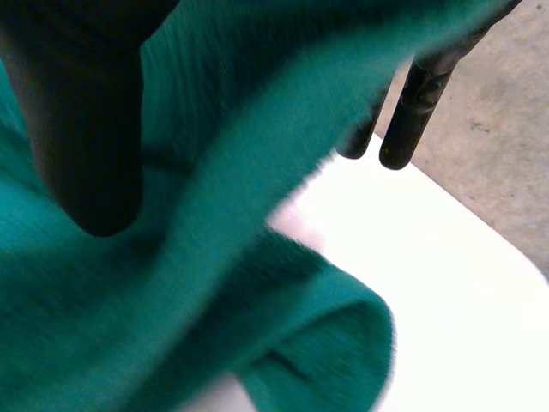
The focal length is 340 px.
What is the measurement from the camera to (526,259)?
1.748 feet

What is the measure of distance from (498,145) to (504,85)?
0.090m

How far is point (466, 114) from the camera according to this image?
0.528m

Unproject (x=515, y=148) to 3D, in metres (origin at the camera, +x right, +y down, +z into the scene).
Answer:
(0.376, -0.085, 0.517)

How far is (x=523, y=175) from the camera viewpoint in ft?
1.723

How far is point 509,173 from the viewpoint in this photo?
53.2 cm

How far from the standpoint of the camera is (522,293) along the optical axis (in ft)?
1.345

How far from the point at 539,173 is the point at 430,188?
0.536 feet

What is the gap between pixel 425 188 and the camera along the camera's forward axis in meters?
0.522

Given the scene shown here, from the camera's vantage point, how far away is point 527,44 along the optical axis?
0.468 meters

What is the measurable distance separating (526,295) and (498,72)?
317 mm

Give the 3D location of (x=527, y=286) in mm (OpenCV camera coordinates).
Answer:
(337, 109, 440)

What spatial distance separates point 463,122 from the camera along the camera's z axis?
1.751 feet

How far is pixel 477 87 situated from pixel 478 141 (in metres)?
0.083

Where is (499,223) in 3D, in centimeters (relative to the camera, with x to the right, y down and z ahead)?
(38.4, 3.4, 56.3)

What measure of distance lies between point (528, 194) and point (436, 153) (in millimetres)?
153

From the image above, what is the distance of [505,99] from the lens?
50.0cm
